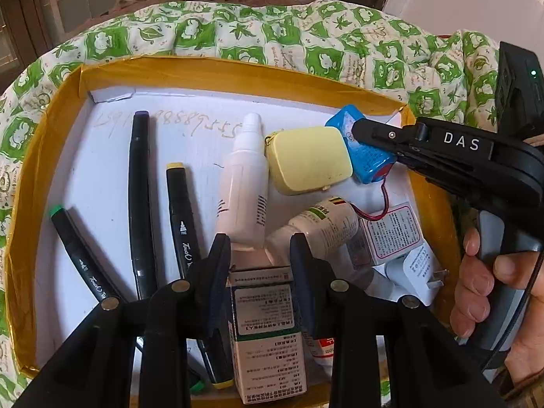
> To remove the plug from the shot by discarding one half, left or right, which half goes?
Right
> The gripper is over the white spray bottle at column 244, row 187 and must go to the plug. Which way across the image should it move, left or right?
Right
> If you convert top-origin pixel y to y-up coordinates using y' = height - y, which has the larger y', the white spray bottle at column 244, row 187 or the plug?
The white spray bottle
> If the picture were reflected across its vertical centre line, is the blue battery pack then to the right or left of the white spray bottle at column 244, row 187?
Left
